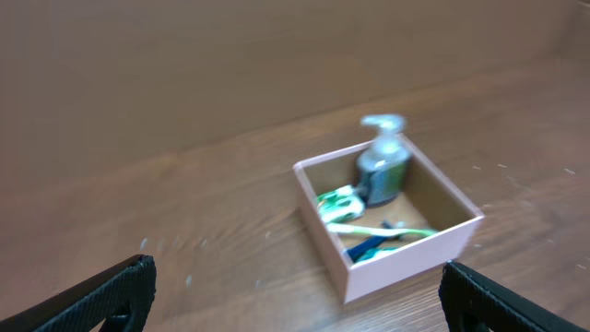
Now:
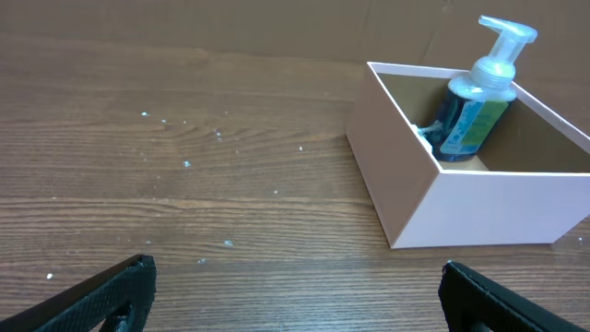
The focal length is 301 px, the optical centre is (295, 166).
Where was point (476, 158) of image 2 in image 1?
[400, 196]
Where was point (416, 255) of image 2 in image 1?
[362, 303]
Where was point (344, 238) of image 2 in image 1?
[311, 305]
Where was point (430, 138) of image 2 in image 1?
[361, 195]
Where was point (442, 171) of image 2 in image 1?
[351, 269]
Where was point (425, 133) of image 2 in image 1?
[356, 192]
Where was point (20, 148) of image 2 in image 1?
hidden
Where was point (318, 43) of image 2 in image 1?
[260, 118]
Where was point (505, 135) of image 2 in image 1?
[412, 180]
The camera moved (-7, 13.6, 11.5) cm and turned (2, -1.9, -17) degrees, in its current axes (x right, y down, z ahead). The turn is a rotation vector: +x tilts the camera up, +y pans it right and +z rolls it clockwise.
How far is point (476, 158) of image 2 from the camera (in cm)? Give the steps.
Match in image 1: (400, 196)
Lens distortion: small
Corrected for the turn = (400, 196) rotated by (-2, 1.9, 17) degrees = (397, 238)
Shift in y = 238 - 158 = 80 px
Pixels from centre = 238 - 166 = 72 px
Depth = (focal length · move down - pixels from centre · move ahead) / shift = (301 · 13.6 - 72 · 11.5) / 80 = (4093.6 - 828) / 80 = 3265.6 / 80 = 40.8 cm
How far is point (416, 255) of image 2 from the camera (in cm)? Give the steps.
Match in image 1: (362, 303)
Lens distortion: small
Corrected for the turn = (362, 303) rotated by (-2, 1.9, 17) degrees = (328, 332)
Shift in x = 328 - 416 = -88 px
Pixels from centre = 328 - 295 = 33 px
Depth = (focal length · move right - pixels from centre · move ahead) / shift = (301 · (-7) - 33 · 11.5) / (-88) = (-2107 - 379.5) / (-88) = -2486.5 / (-88) = 28.3 cm
